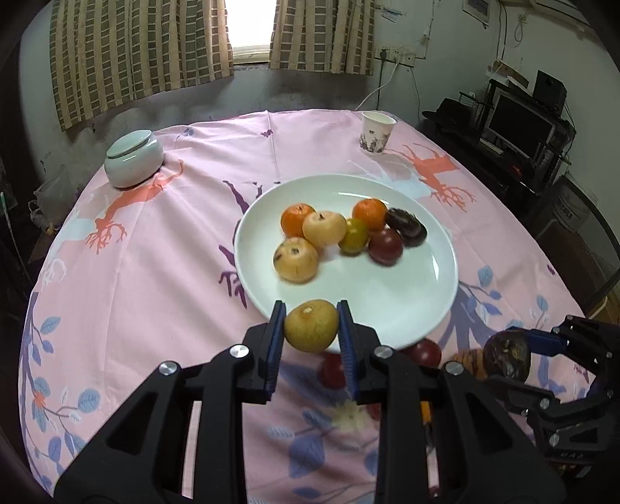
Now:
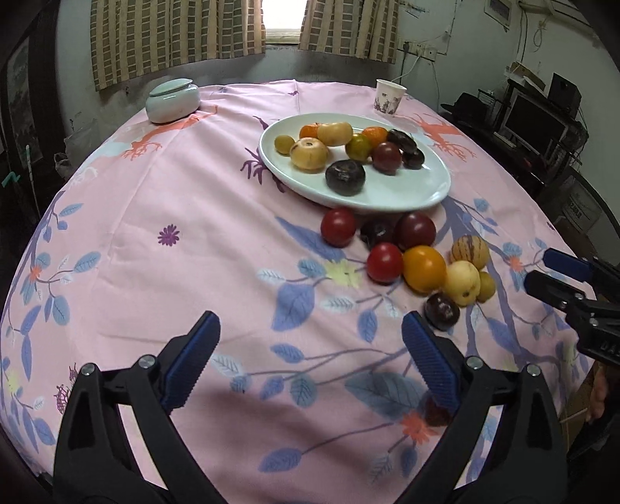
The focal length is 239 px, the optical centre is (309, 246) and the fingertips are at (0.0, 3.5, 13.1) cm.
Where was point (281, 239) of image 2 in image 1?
[280, 388]
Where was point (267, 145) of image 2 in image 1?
[244, 244]
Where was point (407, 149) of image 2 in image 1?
[409, 233]
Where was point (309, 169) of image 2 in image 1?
[298, 281]
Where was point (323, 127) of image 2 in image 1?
[311, 225]
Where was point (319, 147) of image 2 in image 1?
[307, 254]
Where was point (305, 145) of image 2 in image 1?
[290, 253]
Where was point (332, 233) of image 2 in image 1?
[333, 383]
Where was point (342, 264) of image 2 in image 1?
[346, 407]
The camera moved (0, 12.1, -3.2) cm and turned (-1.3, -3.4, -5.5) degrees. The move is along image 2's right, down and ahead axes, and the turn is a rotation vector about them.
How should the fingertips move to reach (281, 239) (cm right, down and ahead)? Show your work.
Match in image 1: (280, 388)
Lens distortion: too large to triangulate
Depth by eye ~ 21.2 cm
Right of the camera = (x - centre x) * depth / focal length = (281 - 309) * 21.2 / 239 = -2.5 cm
Down from the camera = (y - centre y) * depth / focal length = (239 - 246) * 21.2 / 239 = -0.6 cm
Offset = (right, down, depth) - fingertips = (-2.5, -0.6, 21.2) - (0.0, 3.5, 13.1) = (-2.5, -4.1, 8.1) cm
Would closing now pinch that exact spot? no
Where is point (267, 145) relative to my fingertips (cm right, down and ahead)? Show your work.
Match in image 1: (244, 244)
Lens distortion: too large to triangulate
Depth by eye ~ 27.7 cm
Right of the camera ~ -5.3 cm
Down from the camera ~ -12.6 cm
Offset = (right, down, depth) - fingertips = (-5.3, -12.6, 27.7) - (0.0, 3.5, 13.1) = (-5.3, -16.1, 14.6) cm
Would closing now pinch that exact spot? no
